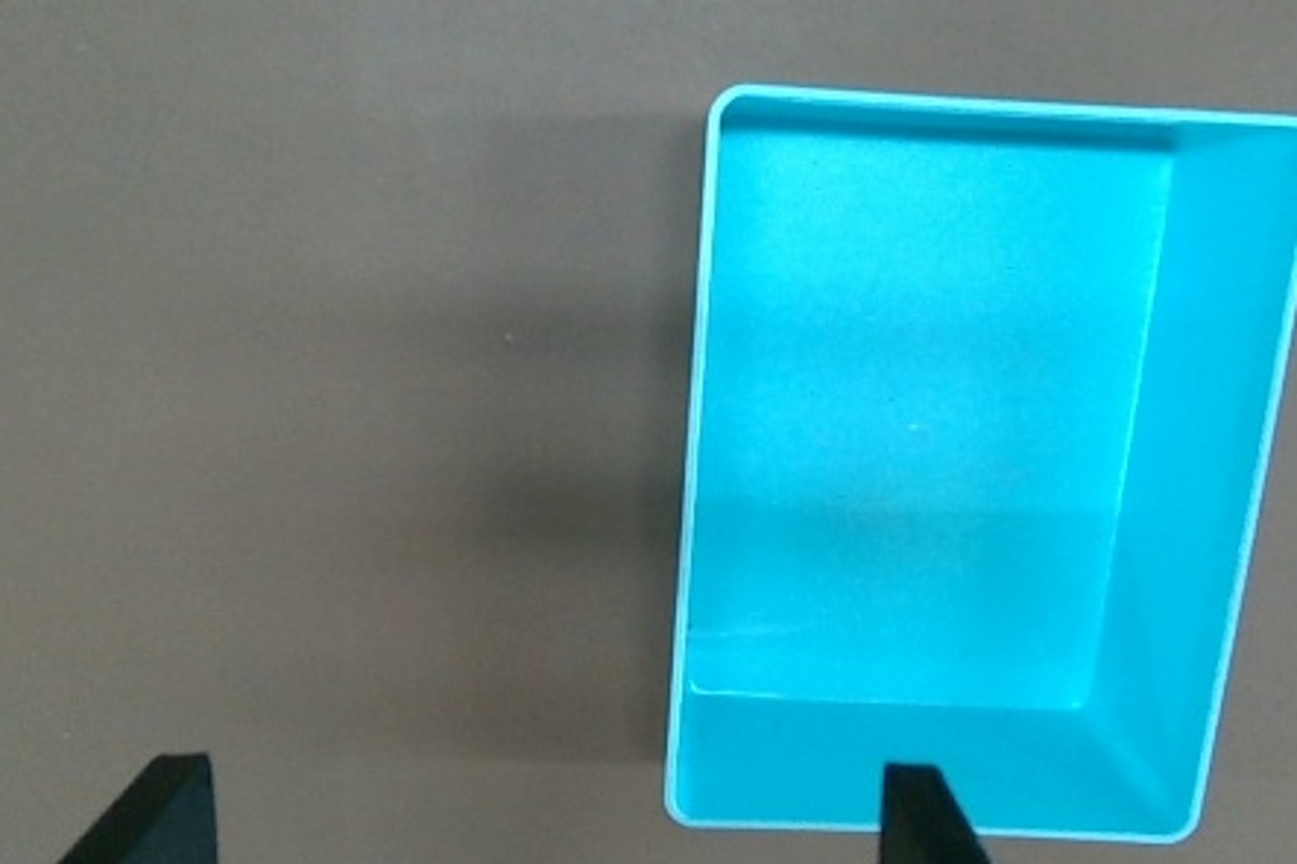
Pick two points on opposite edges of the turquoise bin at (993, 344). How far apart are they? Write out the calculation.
Physical size ≈ 25.3 cm
Opposite edges: (690, 451), (1259, 487)
Apparent size = √((1259 - 690)² + (487 - 451)²) = 570 px
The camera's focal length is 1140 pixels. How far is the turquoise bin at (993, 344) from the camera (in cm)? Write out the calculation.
Depth = focal length · physical size / apparent size = 1140 · 25.3 / 570 = 50.6 cm
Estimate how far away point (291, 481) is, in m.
0.567
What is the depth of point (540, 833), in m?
0.613
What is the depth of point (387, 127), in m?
0.529
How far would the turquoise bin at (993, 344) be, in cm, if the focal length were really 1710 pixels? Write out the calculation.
Depth = focal length · physical size / apparent size = 1710 · 25.3 / 570 = 75.9 cm
